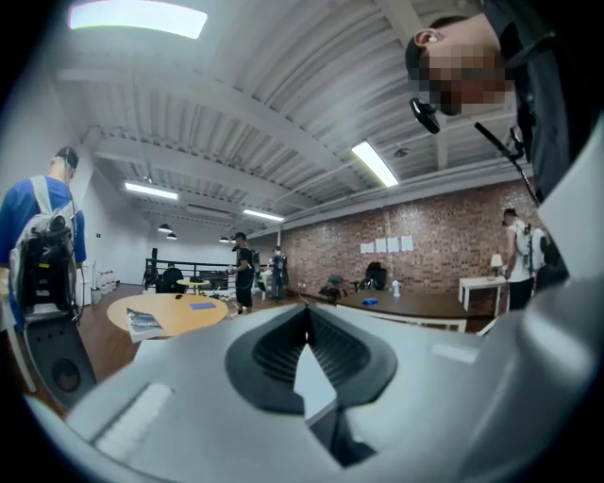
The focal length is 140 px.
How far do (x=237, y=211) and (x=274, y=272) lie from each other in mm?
2106

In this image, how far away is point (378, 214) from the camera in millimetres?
2759

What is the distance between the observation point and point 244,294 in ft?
6.87

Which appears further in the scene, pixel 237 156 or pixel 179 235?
pixel 179 235

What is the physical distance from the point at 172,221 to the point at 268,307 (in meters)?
3.75

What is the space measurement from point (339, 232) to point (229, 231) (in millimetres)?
3455

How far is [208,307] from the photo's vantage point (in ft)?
3.17

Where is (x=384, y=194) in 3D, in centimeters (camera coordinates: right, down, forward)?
(167.5, -80.3, 254.2)

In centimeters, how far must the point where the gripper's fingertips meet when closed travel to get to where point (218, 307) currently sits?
124.5

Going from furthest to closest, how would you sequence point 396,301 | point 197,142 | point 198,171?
point 198,171, point 197,142, point 396,301

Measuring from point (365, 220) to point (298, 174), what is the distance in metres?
1.74

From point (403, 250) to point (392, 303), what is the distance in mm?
1662

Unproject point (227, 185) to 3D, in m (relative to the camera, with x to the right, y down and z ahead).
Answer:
(-1.364, -0.931, 2.416)

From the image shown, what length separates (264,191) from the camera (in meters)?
2.83

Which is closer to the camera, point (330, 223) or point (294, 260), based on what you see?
point (330, 223)

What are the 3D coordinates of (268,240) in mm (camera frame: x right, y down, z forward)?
(-1116, 179, 4835)

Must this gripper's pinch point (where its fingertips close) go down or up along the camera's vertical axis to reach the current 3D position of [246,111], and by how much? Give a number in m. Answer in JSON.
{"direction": "up", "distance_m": 1.286}

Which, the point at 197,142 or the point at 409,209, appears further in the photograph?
the point at 409,209

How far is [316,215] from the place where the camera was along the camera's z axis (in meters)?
3.98

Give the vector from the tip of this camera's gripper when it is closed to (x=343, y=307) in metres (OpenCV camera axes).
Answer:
(0.393, 0.632, 1.120)

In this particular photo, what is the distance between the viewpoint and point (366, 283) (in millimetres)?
2344

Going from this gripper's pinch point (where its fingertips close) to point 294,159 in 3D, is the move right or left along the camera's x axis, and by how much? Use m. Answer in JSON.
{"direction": "left", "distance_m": 0.108}

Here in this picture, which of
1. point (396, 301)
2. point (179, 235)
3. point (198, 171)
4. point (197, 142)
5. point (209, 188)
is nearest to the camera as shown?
point (396, 301)

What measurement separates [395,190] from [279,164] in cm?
219.8

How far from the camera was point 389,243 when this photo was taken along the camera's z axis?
253.7 cm

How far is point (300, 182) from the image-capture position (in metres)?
3.01

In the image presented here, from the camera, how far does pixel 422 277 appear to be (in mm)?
1996
